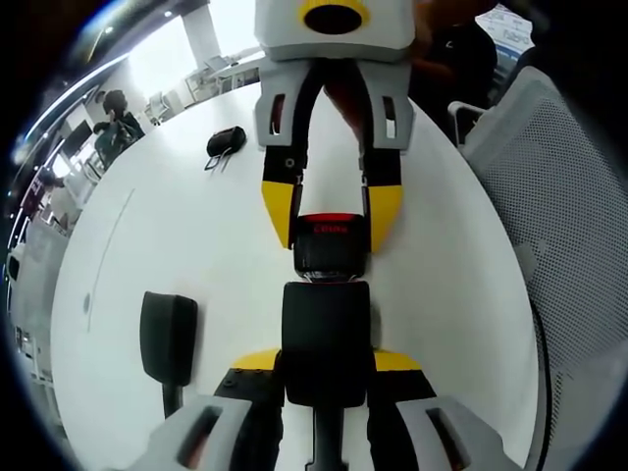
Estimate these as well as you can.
Ranking the surface at [493, 241] and the surface at [234, 143] by depth, the farther comes out as the surface at [234, 143].
Ranking the surface at [468, 203] and the surface at [277, 183] by depth, the farther comes out as the surface at [468, 203].
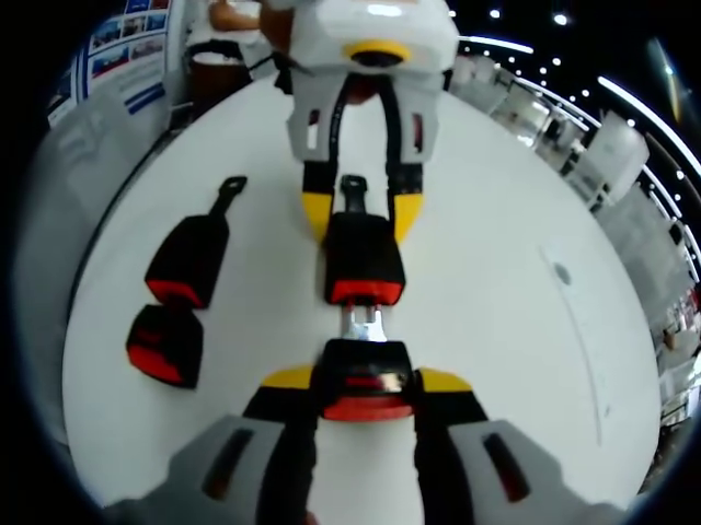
Ranking the surface at [449, 341] and the surface at [240, 378] by depth, the farther comes out as the surface at [449, 341].
Ranking the surface at [380, 149] and the surface at [372, 259] by depth, the farther comes out as the surface at [380, 149].
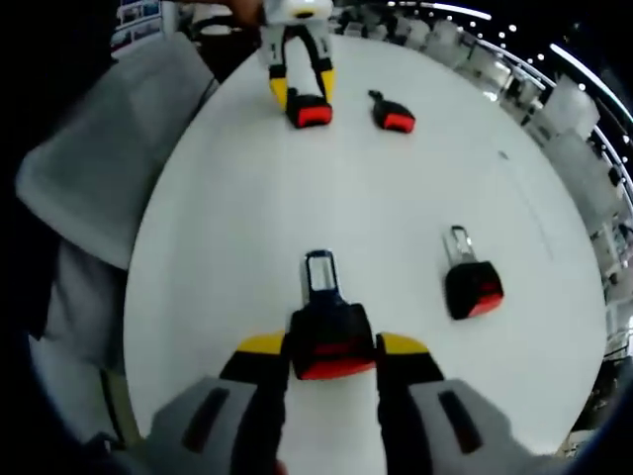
Ranking the surface at [407, 78] and the surface at [372, 185] by depth, the farther comes out as the surface at [407, 78].
Ranking the surface at [214, 165] and the surface at [327, 139] by depth, the farther comes out as the surface at [327, 139].
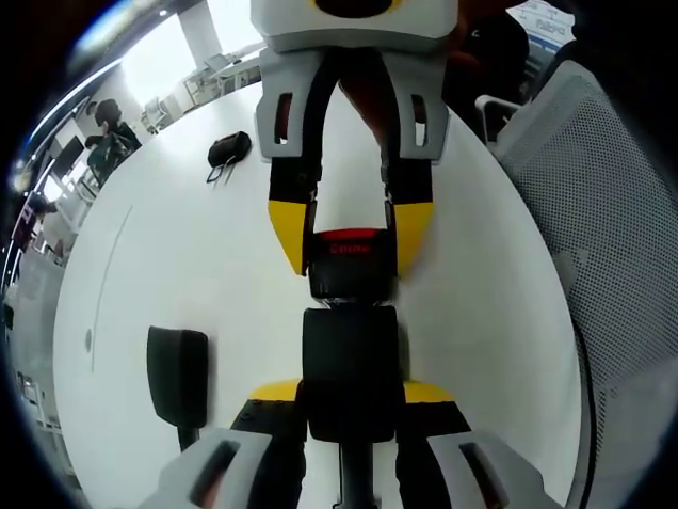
Ranking the surface at [525, 165] and the surface at [190, 153] by depth, the farther comes out as the surface at [190, 153].
Ranking the surface at [479, 363] and the surface at [245, 220] by depth, the farther comes out as the surface at [245, 220].
